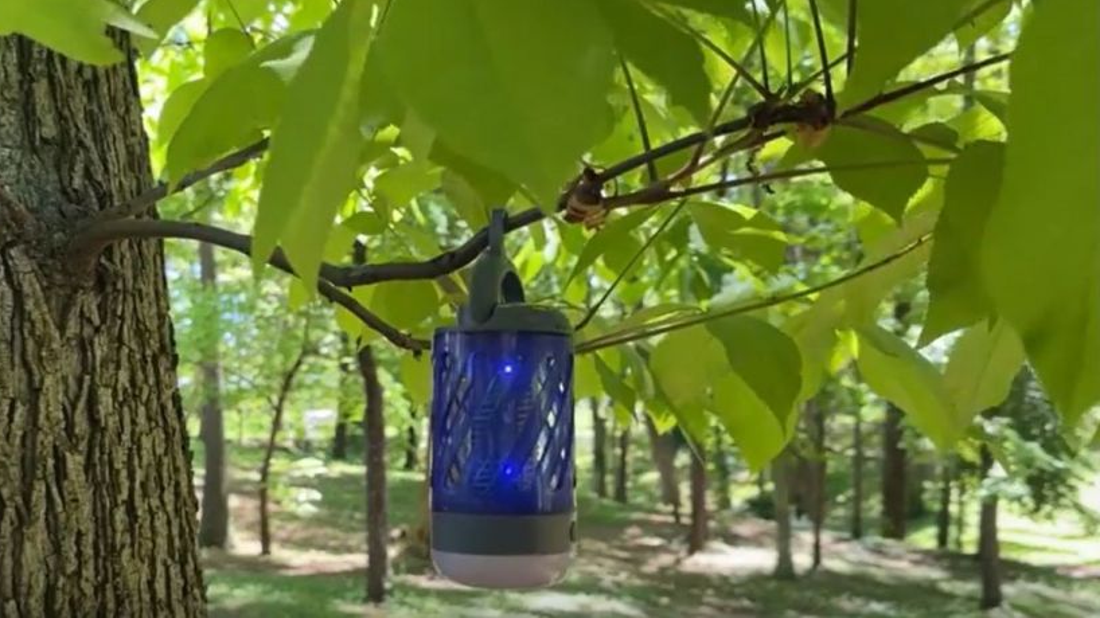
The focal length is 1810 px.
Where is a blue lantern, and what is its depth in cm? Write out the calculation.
Pixel: (503, 434)
Endpoints: (500, 211), (503, 587)
Apparent span = sqrt((503 - 500)^2 + (587 - 211)^2) = 376 px
Real span ≈ 20.2 cm
Distance = focal length * real span / apparent span = 1810 * 20.2 / 376 = 97.2 cm
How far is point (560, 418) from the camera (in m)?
1.020
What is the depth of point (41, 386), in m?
1.270
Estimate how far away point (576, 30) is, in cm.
56.7
